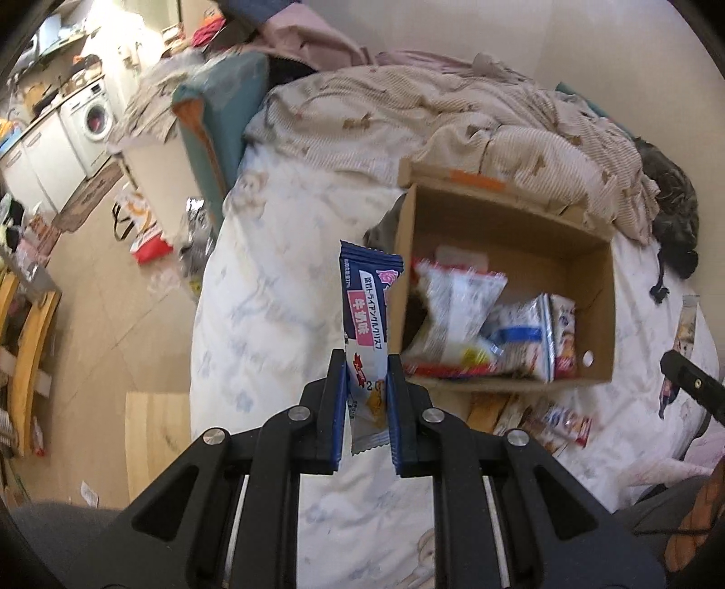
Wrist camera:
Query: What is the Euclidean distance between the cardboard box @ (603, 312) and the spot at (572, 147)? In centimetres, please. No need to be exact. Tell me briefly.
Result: Best guess: 39 centimetres.
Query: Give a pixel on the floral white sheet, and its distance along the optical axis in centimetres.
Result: (281, 298), 34 centimetres
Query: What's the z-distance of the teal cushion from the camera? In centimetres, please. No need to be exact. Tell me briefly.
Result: Looks like 35 centimetres.
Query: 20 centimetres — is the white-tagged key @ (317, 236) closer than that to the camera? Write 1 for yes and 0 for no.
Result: I can't see the white-tagged key here.
